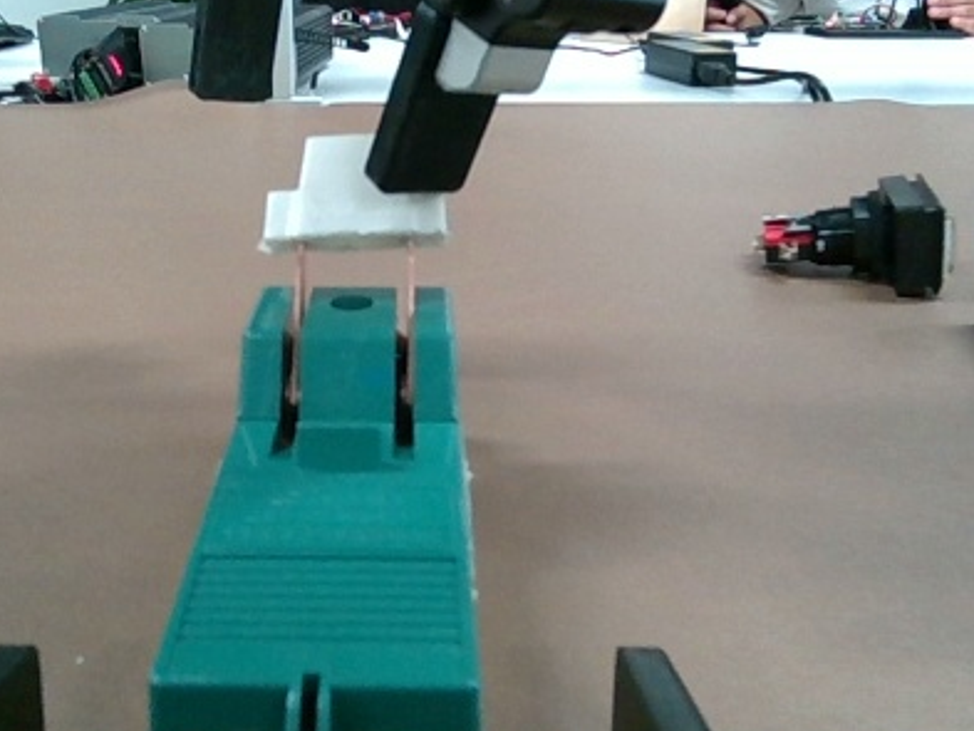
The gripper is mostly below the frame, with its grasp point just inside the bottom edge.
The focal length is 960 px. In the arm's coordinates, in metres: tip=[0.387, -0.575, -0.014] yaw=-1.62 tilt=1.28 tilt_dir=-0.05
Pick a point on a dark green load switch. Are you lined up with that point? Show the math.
Dark green load switch: pixel (323, 588)
Going straight down, the gripper lands at: (329, 700)
Error right in the image ≈ 0.001 m
Error up in the image ≈ -0.015 m, after correcting for the viewing angle (in raw pixels, the point is above the landing spot)
Image right, in the arm's axes = (cos(yaw), sin(yaw)) = (cos(-1.62), sin(-1.62)) = (-0.049, -0.999)
Image up, in the arm's axes = (-sin(yaw), cos(yaw)) = (0.999, -0.049)
Move = error right × image right + error up × image up = 0.001 × (-0.049, -0.999) + (-0.015) × (0.999, -0.049) = (-0.015, 0.000) m
New position = tip + move = (0.387, -0.575) + (-0.015, 0.000) = (0.372, -0.575) m
Distance to move = √((-0.015)² + 0.000²) = 0.015 m
Lined up (within 0.02 m)? 0.015 < 0.02, so yes
